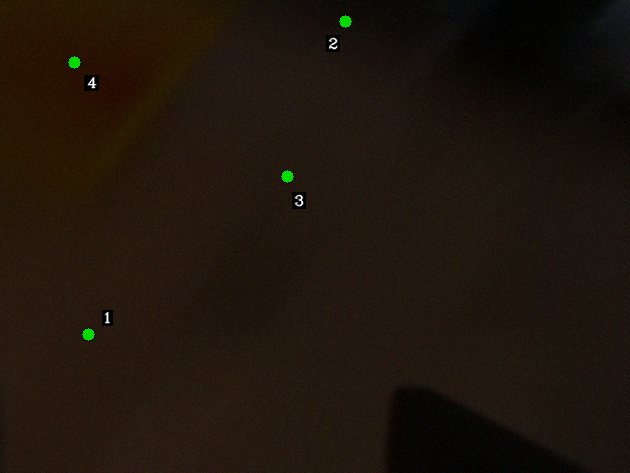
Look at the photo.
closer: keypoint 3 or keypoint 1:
keypoint 1
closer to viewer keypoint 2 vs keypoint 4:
keypoint 4
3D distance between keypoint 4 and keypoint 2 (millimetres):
243
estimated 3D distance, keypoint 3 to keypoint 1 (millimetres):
179
